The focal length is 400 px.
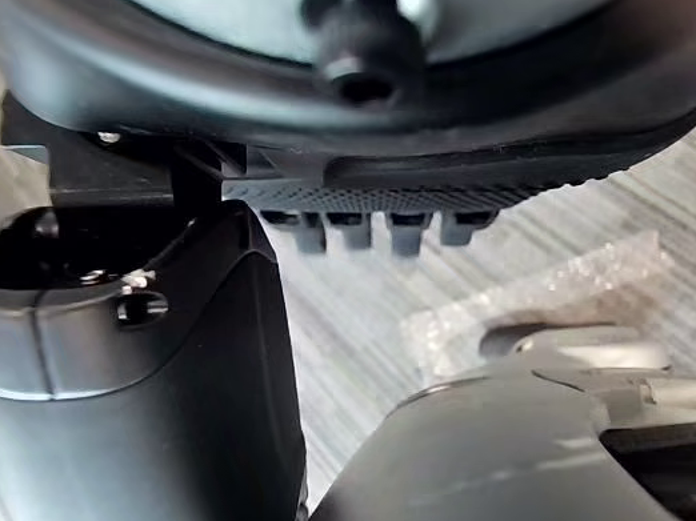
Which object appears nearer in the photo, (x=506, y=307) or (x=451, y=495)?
(x=451, y=495)

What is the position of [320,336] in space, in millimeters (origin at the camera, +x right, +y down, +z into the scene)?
(-46, 129, 678)

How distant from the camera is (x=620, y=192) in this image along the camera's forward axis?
51.5 cm

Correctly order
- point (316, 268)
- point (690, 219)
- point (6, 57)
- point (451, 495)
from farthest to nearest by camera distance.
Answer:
point (316, 268), point (690, 219), point (451, 495), point (6, 57)

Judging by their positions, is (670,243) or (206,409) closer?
(206,409)

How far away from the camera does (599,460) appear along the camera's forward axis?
0.268 ft

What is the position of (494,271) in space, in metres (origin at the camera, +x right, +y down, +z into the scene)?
(0.207, 0.015, 0.573)

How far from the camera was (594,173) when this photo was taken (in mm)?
72

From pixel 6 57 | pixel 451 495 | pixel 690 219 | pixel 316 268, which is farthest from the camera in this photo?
pixel 316 268

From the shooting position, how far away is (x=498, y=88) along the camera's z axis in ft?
0.164

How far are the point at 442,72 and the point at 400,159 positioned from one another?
0.057 ft

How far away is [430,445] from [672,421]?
3.26 inches

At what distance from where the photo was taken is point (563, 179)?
73 millimetres

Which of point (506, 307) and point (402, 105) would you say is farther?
point (506, 307)

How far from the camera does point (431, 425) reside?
10.8 centimetres

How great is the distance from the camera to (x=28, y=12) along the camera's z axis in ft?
0.142

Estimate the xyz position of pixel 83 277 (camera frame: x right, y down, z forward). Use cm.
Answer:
(-3.4, 0.2, 5.1)

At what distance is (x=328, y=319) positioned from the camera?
2.202ft

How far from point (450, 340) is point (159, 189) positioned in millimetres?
587

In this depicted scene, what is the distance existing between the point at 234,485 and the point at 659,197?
605 millimetres

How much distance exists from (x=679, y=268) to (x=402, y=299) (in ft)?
1.146

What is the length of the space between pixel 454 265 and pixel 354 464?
52.2cm

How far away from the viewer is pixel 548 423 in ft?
0.327
